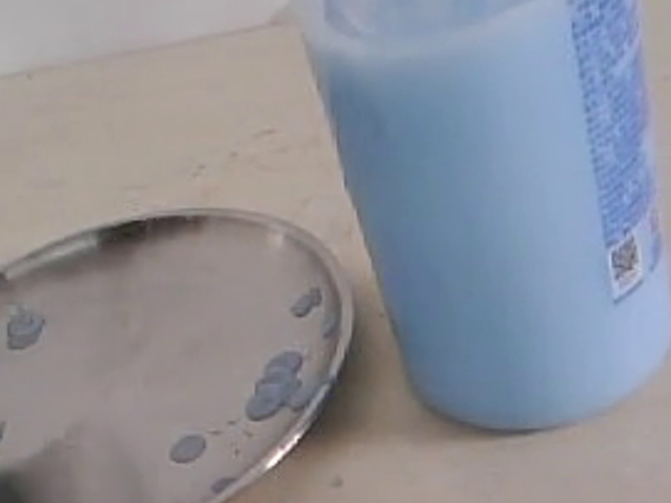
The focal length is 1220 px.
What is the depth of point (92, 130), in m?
0.661
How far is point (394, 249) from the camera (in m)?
0.357
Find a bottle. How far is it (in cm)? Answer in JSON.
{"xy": [466, 6], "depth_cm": 29.2}
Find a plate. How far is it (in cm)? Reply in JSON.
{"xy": [152, 358], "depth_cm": 47.9}
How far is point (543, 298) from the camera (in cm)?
34.8
